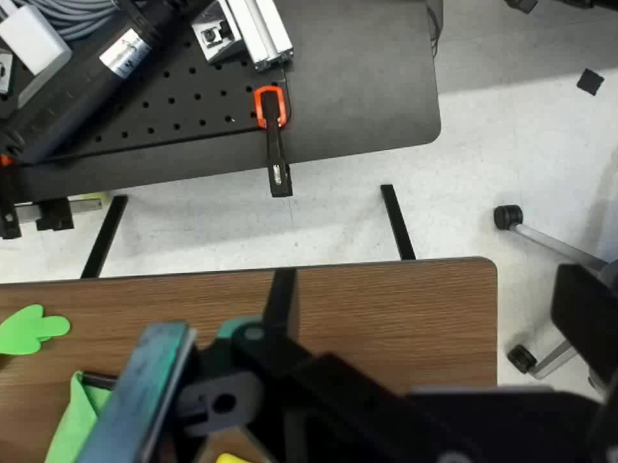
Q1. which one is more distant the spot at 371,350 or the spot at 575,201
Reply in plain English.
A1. Looks like the spot at 575,201.

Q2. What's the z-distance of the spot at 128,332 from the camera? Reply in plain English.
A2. Its depth is about 524 millimetres.

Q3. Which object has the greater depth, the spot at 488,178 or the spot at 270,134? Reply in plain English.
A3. It's the spot at 488,178.

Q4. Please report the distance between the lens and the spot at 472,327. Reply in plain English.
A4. Maybe 525 millimetres.

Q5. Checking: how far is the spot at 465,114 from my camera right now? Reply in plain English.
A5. Roughly 1254 millimetres.

